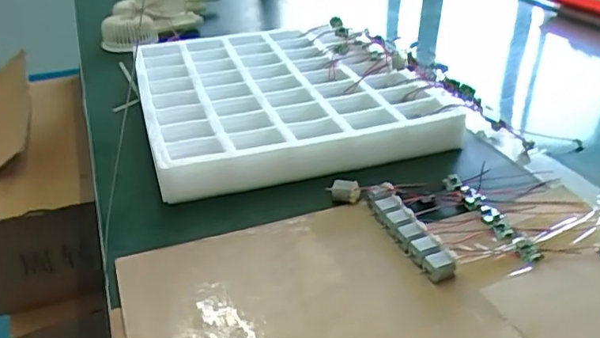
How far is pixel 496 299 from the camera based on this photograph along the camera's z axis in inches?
15.35

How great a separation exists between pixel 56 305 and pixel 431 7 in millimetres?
1074

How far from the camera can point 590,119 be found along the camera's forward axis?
8.635 ft

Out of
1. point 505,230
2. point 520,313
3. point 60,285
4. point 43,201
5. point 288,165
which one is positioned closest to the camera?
point 520,313

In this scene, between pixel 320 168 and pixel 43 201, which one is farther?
pixel 43 201

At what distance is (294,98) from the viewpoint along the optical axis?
1.924 ft

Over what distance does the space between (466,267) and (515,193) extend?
116 mm

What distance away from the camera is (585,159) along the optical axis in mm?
2011

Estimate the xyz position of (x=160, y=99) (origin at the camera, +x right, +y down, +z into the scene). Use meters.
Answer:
(-0.159, -0.079, 0.609)

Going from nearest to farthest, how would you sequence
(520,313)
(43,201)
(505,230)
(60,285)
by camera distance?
(520,313)
(505,230)
(43,201)
(60,285)

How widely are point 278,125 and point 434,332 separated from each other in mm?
257

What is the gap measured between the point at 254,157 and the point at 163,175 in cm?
8.3

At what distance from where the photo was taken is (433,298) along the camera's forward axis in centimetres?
39.1

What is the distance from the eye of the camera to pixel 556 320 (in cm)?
37.0

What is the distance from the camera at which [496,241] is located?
1.454 feet

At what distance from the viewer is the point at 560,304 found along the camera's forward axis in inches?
15.07

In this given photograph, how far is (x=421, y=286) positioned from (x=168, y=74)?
412mm

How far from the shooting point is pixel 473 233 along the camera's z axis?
448 mm

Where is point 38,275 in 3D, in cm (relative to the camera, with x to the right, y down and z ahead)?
(-51.5, 21.0, 104.8)

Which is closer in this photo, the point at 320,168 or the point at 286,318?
the point at 286,318

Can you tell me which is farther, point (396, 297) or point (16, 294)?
point (16, 294)

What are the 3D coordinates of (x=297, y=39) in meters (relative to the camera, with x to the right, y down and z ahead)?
(-0.003, -0.174, 0.730)

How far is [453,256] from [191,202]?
233mm
